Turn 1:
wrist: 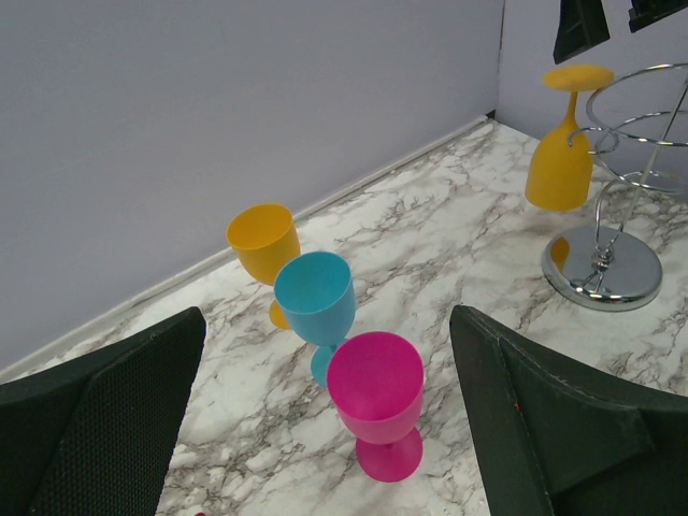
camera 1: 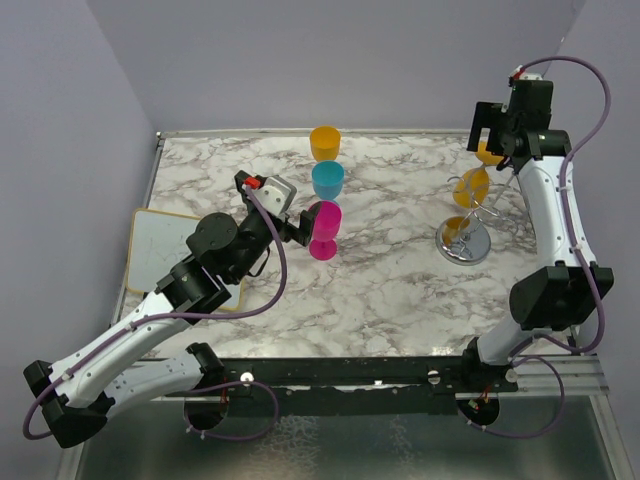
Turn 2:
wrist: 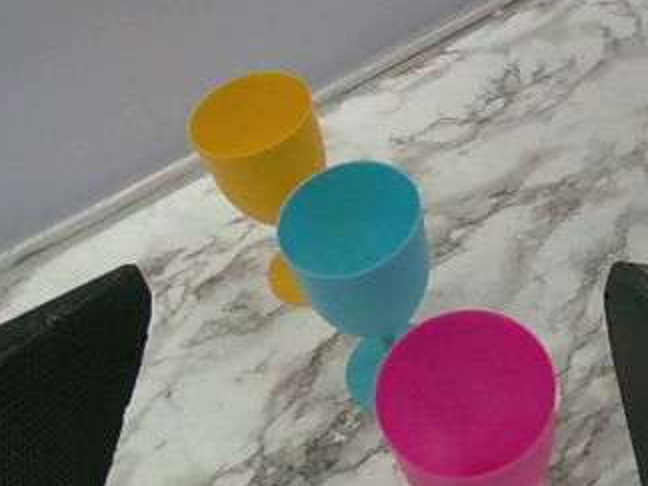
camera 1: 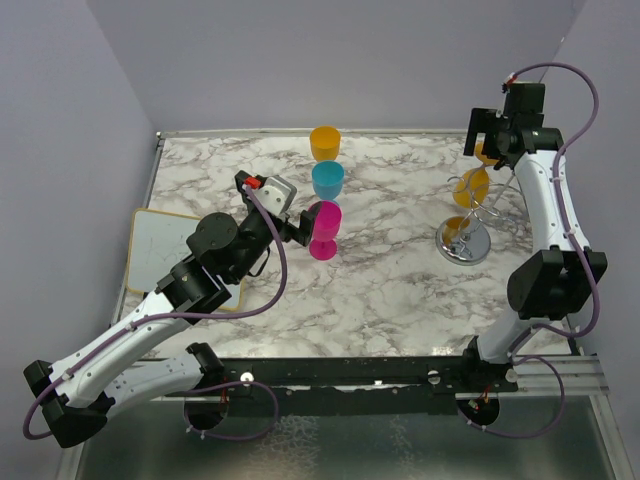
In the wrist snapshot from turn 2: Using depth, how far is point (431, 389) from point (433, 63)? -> approximately 44.2 centimetres
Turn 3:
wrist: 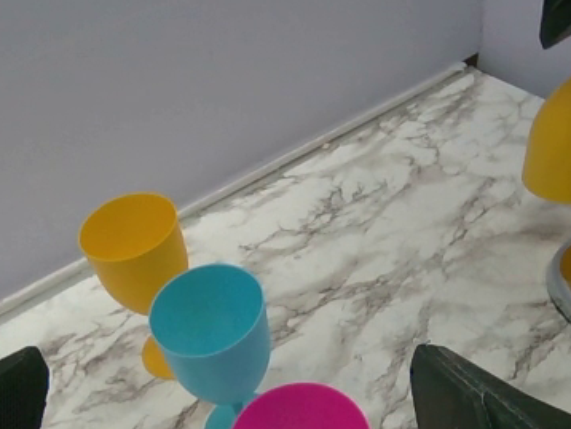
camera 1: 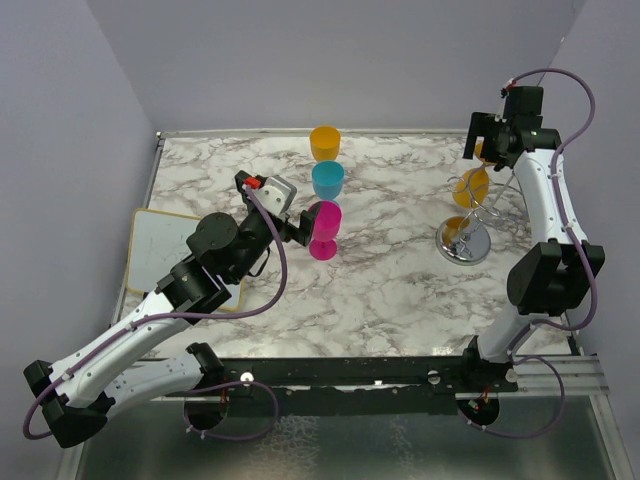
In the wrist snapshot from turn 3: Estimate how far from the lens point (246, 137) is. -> approximately 80.6 centimetres
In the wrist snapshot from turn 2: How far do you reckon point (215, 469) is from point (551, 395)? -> approximately 27.5 centimetres
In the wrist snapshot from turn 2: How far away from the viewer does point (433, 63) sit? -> approximately 76.6 centimetres
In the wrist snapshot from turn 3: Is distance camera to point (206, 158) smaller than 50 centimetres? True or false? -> false
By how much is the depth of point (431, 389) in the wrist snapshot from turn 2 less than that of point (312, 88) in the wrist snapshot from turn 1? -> 26.7 centimetres
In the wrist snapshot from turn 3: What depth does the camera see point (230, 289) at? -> approximately 46.1 centimetres
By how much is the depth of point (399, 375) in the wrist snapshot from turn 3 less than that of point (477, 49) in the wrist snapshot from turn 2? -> 20.7 centimetres
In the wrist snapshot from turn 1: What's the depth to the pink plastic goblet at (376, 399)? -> approximately 41.3 centimetres
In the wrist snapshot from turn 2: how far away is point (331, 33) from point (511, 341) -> approximately 46.5 centimetres
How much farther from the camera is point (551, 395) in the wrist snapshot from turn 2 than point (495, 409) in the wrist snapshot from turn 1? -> 23.6 centimetres
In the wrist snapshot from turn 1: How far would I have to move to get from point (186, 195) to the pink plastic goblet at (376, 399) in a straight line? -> approximately 44.3 centimetres
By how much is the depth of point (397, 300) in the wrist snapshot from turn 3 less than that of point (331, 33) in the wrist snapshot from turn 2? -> 13.2 centimetres
